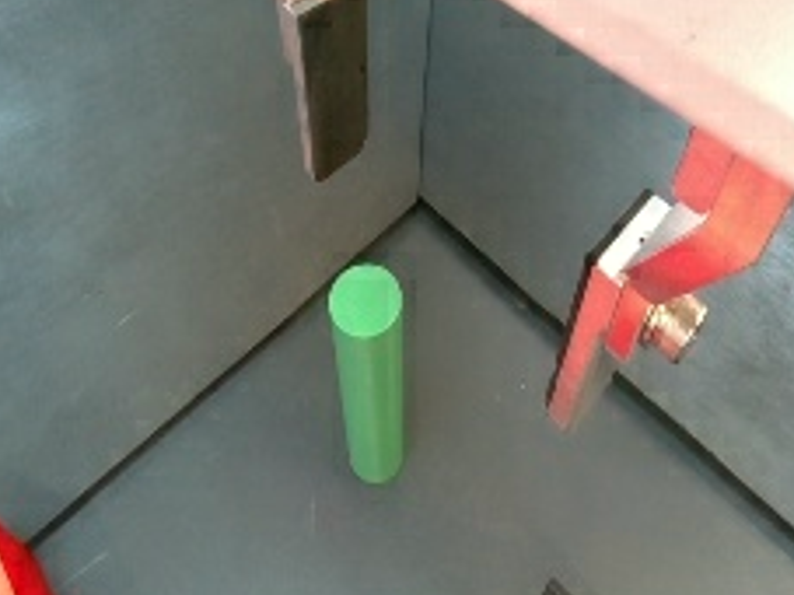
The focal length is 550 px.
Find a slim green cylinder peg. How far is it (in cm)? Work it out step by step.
Position in the image: (369, 299)
Edge pixels: (342, 375), (401, 373)
Size in the image = sqrt((401 - 342)**2 + (375 - 373)**2) = 59 px
Real size ~ 2.8 cm
Distance from the camera = focal length * real size / size in the image = 550 * 2.8 / 59 = 26.1 cm
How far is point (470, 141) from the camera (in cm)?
38.7
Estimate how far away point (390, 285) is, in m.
0.247
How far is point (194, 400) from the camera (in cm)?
34.0
